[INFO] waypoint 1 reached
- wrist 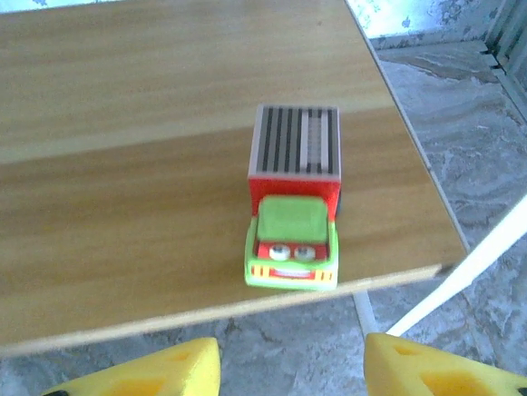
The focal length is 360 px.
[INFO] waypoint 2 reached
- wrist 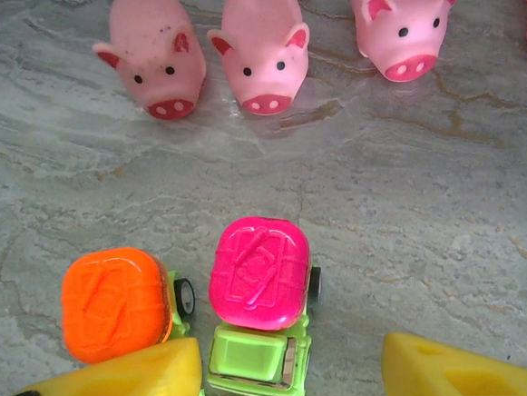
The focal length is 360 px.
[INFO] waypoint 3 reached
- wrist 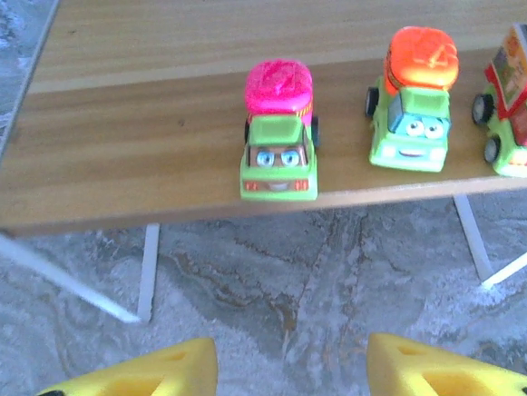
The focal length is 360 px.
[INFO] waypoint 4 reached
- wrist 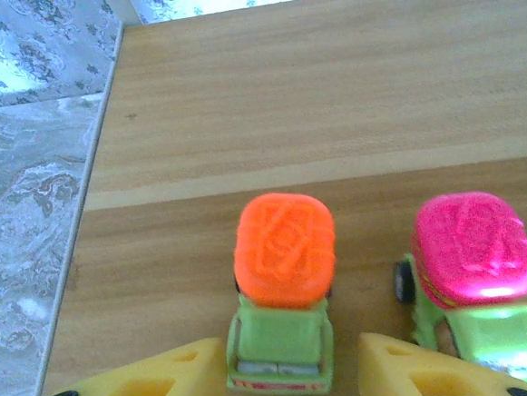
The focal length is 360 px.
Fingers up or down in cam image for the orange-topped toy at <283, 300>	Up
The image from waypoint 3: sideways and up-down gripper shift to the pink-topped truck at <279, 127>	Left 0 inches; up 2 inches
